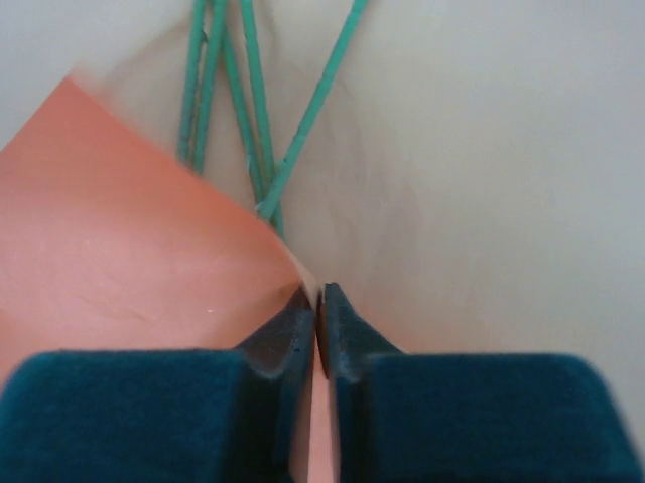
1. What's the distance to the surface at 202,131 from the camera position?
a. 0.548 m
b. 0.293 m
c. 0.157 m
c. 0.157 m
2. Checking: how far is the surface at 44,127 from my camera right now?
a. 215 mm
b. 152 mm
b. 152 mm
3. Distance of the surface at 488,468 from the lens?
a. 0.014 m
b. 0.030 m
b. 0.030 m
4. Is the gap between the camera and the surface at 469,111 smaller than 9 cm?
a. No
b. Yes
a. No
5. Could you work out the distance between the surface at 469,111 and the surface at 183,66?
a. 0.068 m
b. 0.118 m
b. 0.118 m
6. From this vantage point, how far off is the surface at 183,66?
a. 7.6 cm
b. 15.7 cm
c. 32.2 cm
b. 15.7 cm
